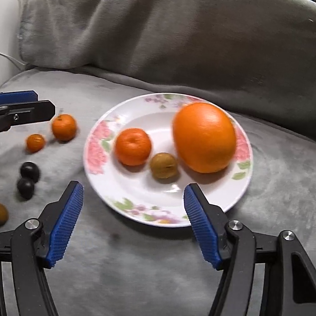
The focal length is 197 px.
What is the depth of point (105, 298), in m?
0.118
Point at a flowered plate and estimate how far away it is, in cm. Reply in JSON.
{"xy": [220, 190], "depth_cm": 16.5}
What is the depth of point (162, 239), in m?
0.155
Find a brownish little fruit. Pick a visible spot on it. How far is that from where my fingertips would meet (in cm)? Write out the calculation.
Where the fingertips would meet: pixel (133, 190), depth ≈ 12.9 cm
Brownish little fruit: pixel (164, 166), depth ≈ 18.6 cm
Ahead = object depth - fingertip depth = 18.6 - 12.9 = 5.7 cm
Right of the fingertips ≈ 3.0 cm
Down from the fingertips ≈ -0.7 cm
Straight-line distance = √(ahead² + right² + down²) = √(5.7² + 3.0² + (-0.7)²) = 6.5 cm
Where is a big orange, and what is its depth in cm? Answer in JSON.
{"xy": [204, 142], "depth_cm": 16.4}
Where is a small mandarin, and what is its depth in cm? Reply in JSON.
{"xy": [133, 146], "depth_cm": 19.5}
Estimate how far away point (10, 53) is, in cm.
41.3
